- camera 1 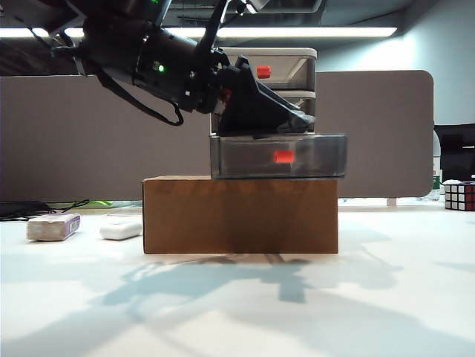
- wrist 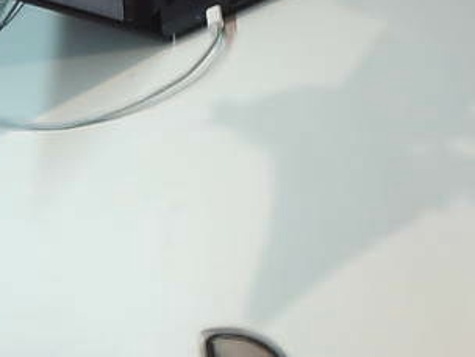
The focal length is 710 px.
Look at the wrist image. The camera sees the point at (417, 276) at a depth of 29.4 cm.
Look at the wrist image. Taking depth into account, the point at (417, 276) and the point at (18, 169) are 28.2 cm apart.
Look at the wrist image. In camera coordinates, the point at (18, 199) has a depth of 44.1 cm.
